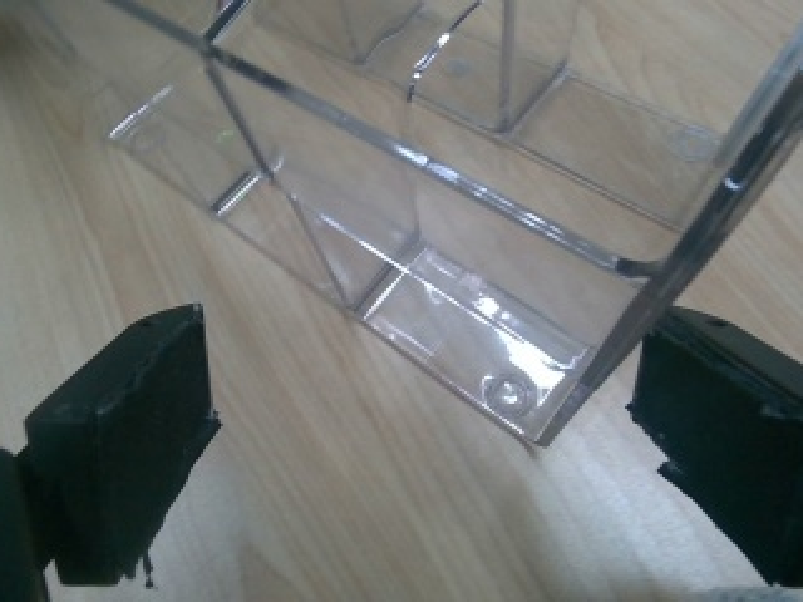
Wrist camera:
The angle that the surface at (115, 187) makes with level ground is 0 degrees.
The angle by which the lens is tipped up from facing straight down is 26 degrees.
